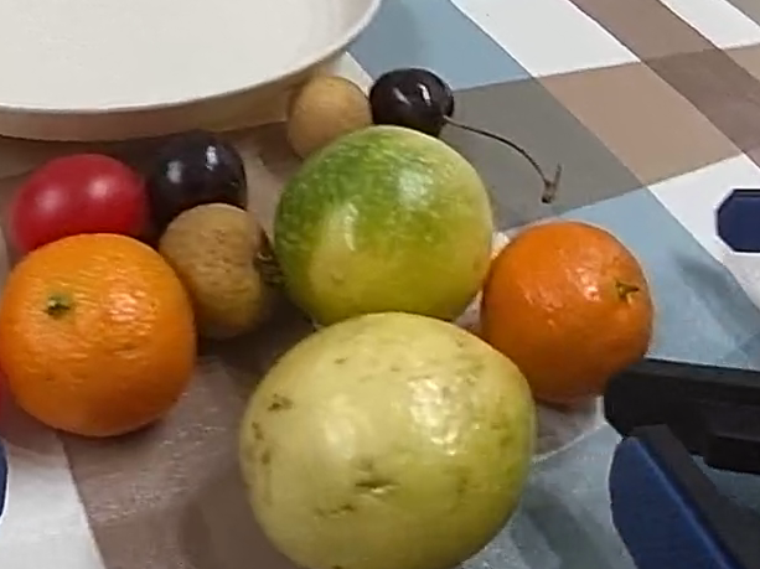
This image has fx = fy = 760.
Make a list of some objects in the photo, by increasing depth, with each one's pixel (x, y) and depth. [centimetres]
1. green round fruit: [380, 218], 14.7 cm
2. red tomato: [88, 192], 16.5 cm
3. dark cherry: [186, 171], 17.9 cm
4. dark cherry: [418, 99], 22.0 cm

